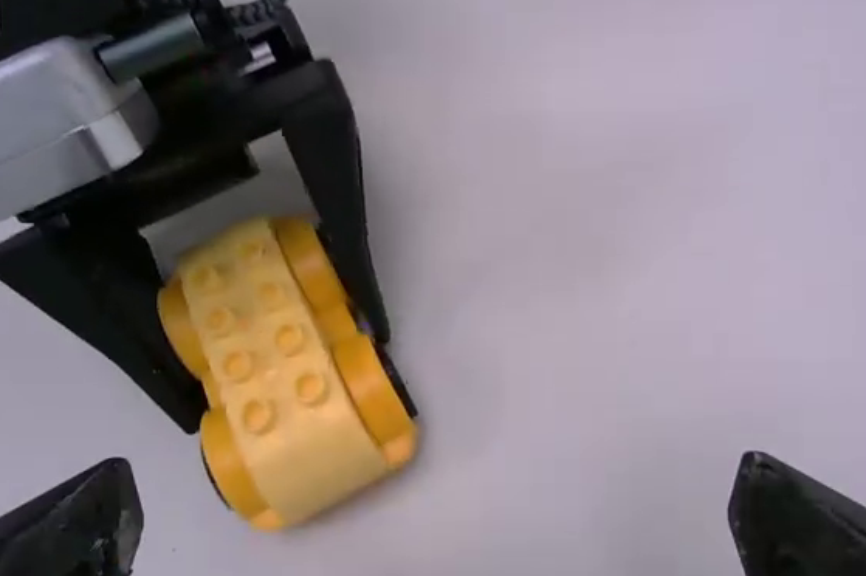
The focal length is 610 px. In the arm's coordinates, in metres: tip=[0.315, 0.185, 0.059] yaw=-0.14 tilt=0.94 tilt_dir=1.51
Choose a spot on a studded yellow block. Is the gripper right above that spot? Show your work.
Studded yellow block: pixel (304, 423)
Going straight down, the gripper lands at: (472, 537)
Error right in the image ≈ -0.042 m
Error up in the image ≈ 0.025 m
Image right, in the arm's axes = (cos(yaw), sin(yaw)) = (cos(-0.14), sin(-0.14)) = (0.990, -0.140)
Image up, in the arm's axes = (-sin(yaw), cos(yaw)) = (0.140, 0.990)
Move = error right · image right + error up · image up = -0.042 · (0.990, -0.140) + 0.025 · (0.140, 0.990) = (-0.038, 0.031) m
New position = tip + move = (0.315, 0.185) + (-0.038, 0.031) = (0.277, 0.216) m
Distance to move = √((-0.038)² + 0.031²) = 0.049 m
Lined up (within 0.02 m)? 0.049 ≥ 0.02, so no
